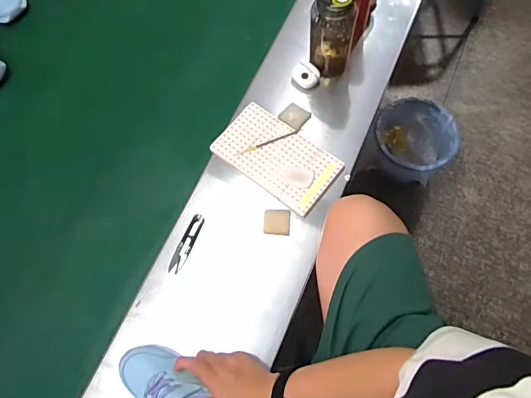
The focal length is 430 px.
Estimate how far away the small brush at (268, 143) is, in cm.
76.7
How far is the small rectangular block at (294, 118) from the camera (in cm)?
78.7
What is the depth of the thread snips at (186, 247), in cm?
70.7
